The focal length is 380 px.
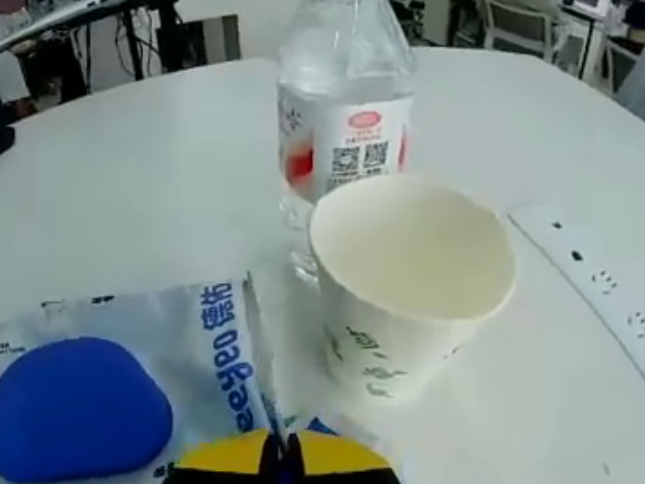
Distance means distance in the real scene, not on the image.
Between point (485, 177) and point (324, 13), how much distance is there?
0.24 m

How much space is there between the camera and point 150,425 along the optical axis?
0.14m

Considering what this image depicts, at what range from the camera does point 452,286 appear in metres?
0.12

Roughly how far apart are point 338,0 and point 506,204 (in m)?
0.23

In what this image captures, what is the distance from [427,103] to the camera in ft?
1.44

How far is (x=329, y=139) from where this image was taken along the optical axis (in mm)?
150

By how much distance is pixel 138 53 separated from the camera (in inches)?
53.37

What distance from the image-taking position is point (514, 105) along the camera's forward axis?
47.8 cm

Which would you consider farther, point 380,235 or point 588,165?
point 588,165

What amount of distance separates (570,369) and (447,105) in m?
0.35

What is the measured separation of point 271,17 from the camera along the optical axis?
1731 mm

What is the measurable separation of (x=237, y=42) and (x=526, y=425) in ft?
6.58

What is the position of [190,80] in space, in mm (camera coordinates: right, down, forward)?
(-181, -234, 488)

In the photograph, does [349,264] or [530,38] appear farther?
[530,38]

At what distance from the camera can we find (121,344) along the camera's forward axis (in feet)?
0.58

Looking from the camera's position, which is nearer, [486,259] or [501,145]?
[486,259]

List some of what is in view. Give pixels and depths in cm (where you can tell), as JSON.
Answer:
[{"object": "water bottle", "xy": [345, 74]}, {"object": "white power strip", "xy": [640, 336]}, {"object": "Deeyeo wipes pack", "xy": [89, 409], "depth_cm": 14.2}, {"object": "paper cup", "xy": [409, 282], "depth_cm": 12.4}]

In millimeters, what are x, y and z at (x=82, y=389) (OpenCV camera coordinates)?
(-116, 72, 150)
